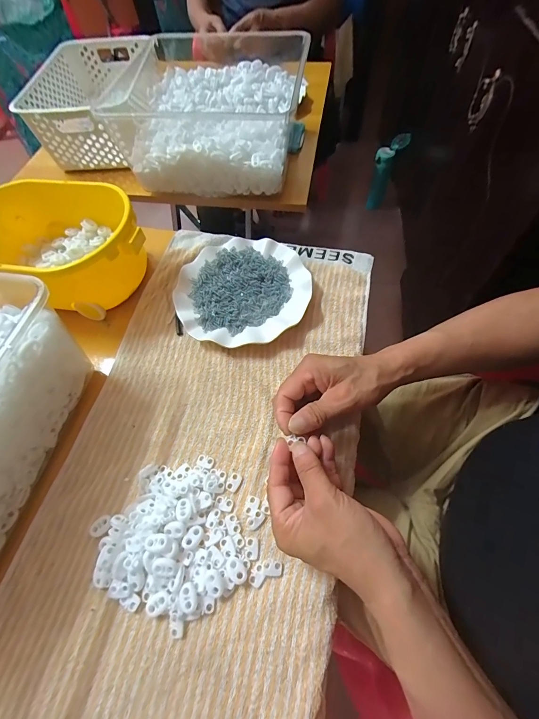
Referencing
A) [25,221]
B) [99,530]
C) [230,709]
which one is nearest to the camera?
[230,709]

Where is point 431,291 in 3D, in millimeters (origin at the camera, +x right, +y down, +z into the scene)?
(534, -224, 1040)

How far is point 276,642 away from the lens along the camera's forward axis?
0.268 meters

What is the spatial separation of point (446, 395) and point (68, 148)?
2.551 feet

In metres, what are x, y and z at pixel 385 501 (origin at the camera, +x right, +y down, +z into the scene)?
(0.154, 0.188, 0.420)

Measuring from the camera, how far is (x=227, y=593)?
0.285m

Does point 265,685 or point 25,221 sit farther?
point 25,221

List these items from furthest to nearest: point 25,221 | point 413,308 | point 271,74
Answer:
1. point 413,308
2. point 271,74
3. point 25,221

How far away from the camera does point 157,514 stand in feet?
1.000

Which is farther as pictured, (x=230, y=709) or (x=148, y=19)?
(x=148, y=19)

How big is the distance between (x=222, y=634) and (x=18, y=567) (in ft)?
0.674

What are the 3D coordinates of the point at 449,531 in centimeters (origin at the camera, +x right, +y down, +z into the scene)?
(19.9, 18.9, 34.9)

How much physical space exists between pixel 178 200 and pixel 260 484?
0.526m

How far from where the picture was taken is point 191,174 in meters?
0.531

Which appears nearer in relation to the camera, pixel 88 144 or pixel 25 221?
pixel 25 221

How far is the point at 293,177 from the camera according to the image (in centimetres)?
62.6

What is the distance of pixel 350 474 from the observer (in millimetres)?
330

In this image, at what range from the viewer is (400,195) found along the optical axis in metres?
1.260

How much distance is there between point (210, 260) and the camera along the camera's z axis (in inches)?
18.32

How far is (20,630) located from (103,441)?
17.0 centimetres

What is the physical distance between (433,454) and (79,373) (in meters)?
0.440

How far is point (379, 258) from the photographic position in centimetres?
147.7

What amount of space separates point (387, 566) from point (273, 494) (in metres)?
0.101
